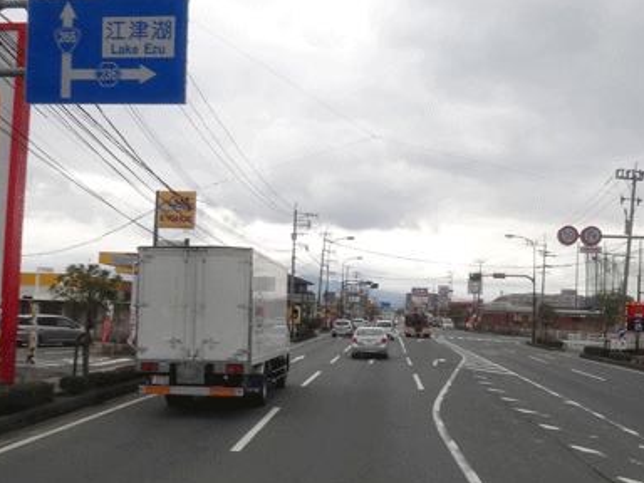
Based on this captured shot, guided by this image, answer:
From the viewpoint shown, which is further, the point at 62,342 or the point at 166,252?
the point at 62,342

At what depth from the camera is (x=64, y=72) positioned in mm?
9832

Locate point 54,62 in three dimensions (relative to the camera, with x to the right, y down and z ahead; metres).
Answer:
(-3.55, -2.37, 9.89)

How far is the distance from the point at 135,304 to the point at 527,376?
633 inches

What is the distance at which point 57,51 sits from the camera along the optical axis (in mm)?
9892

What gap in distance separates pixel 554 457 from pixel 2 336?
12179 mm

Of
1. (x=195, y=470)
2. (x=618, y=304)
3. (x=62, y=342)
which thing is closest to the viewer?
(x=195, y=470)

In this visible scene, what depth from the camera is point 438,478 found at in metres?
8.42

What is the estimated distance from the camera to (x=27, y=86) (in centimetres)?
999

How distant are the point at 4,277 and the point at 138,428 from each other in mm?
6771

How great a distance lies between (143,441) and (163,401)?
5360 mm

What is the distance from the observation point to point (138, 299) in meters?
14.2

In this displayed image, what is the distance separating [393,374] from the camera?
80.3ft

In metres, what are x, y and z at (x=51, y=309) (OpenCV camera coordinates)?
(-19.31, 4.85, 52.54)

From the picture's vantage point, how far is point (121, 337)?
40.6m

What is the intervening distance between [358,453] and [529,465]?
220 centimetres

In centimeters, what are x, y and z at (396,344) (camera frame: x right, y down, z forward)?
(503, 700, 5046)

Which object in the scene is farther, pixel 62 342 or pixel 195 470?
pixel 62 342

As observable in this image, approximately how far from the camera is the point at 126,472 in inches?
329

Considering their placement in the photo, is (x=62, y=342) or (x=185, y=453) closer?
(x=185, y=453)

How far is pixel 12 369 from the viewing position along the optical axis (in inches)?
661

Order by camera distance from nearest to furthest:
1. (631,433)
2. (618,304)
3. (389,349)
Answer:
1. (631,433)
2. (389,349)
3. (618,304)

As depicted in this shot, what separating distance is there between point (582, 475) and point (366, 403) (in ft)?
24.1
